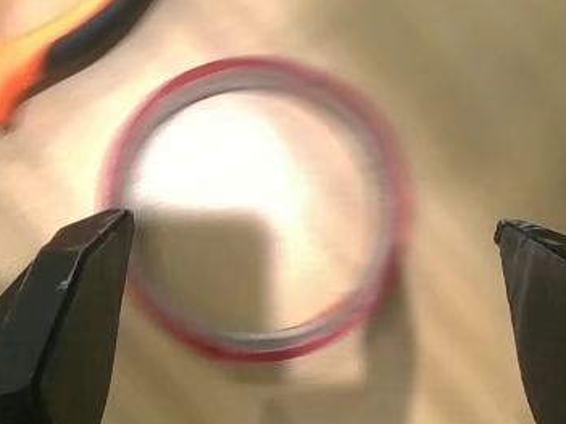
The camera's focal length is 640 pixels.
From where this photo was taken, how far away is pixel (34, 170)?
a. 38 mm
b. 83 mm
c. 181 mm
c
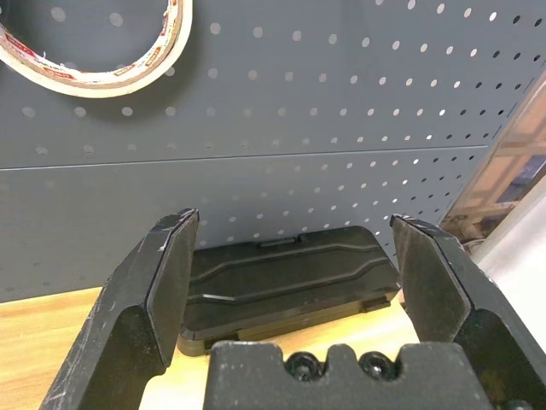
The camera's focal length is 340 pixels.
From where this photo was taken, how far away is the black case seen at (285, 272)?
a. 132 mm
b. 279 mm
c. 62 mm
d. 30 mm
b
